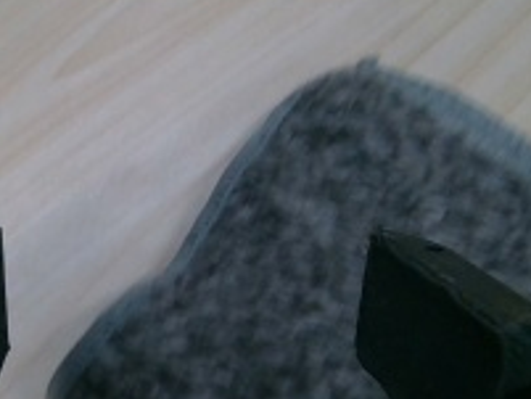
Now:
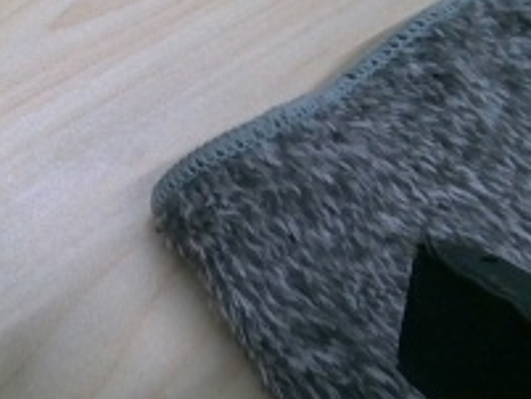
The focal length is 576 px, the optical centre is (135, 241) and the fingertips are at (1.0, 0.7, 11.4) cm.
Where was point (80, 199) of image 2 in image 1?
[84, 214]
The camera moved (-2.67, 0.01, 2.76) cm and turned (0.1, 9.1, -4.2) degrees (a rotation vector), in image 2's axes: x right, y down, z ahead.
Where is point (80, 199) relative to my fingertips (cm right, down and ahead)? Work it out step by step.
Same point in image 1: (84, 214)
Lens distortion: small
With the camera's turn undone = (84, 214) rotated by (-0.1, -9.1, 4.2) degrees = (-8, 207)
Shift in x = -8 - 80 = -88 px
Pixels from centre = -8 - 135 = -143 px
Depth = (focal length × move right - pixels from centre × move ahead) / shift = (576 × (-2.67) - (-143) × 2.76) / (-88) = (-1537.92 - (-394.68)) / (-88) = -1143.24 / (-88) = 13.0 cm
Right of the camera = (x - centre x) × depth / focal length = (80 - 135) × 13.0 / 576 = -1.2 cm
Down from the camera = (y - centre y) × depth / focal length = (199 - 241) × 13.0 / 576 = -0.9 cm
Offset = (right, down, depth) - fingertips = (-1.2, -0.9, 13.0) - (1.0, 0.7, 11.4) = (-2.2, -1.6, 1.6) cm
If I closed now, would that point be between the fingertips? no
